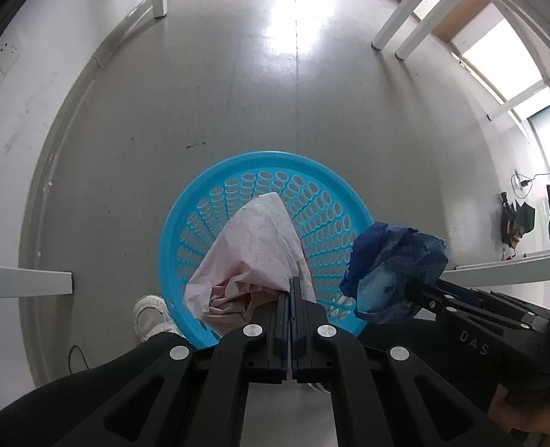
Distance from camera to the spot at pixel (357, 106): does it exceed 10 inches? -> yes
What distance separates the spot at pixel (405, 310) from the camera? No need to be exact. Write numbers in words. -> six inches
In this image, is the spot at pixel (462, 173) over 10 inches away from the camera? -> yes
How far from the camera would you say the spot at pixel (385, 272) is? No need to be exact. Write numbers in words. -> six inches
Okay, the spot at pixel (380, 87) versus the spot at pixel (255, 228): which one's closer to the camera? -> the spot at pixel (255, 228)
